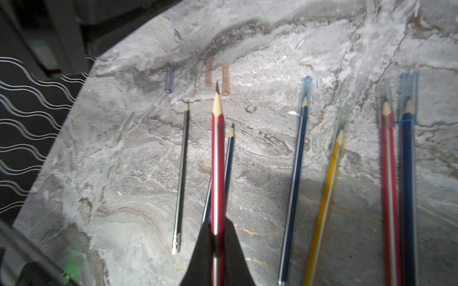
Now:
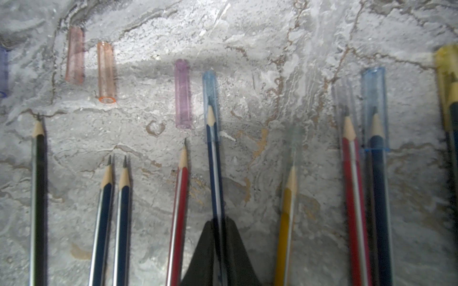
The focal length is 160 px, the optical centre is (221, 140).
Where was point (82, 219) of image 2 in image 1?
[205, 153]
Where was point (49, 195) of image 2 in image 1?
[189, 140]
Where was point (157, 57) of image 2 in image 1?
[254, 71]
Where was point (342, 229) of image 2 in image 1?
[377, 172]
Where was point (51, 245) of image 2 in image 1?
[188, 165]
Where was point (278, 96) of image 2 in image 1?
[333, 91]
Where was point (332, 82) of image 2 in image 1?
[376, 83]
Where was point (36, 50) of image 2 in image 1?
[187, 70]
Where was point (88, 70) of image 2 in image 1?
[214, 79]
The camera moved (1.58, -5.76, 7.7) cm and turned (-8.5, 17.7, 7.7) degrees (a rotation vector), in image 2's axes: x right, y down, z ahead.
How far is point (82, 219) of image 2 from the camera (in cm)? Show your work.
Same point in image 1: (205, 153)
Lens distortion: small
With the camera's turn undone = (205, 153) rotated by (8.5, -17.7, -7.7) degrees = (152, 135)
Shift in y = 135 − 219 = -84 px
Pixels from centre = 135 − 140 = -5 px
Depth = (focal length × move down − pixels from centre × move ahead) / shift = (160 × (-5.76) − (-5) × 7.7) / (-84) = (-921.6 − (-38.5)) / (-84) = -883.1 / (-84) = 10.5 cm
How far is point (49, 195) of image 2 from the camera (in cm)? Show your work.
Same point in image 1: (189, 140)
Lens distortion: small
With the camera's turn undone = (189, 140) rotated by (8.5, -17.7, -7.7) degrees = (130, 123)
Shift in x = 130 − 49 = 81 px
Pixels from centre = 130 − 221 = -91 px
Depth = (focal length × move right − pixels from centre × move ahead) / shift = (160 × 1.58 − (-91) × 7.7) / 81 = (252.8 − (-700.7)) / 81 = 953.5 / 81 = 11.8 cm
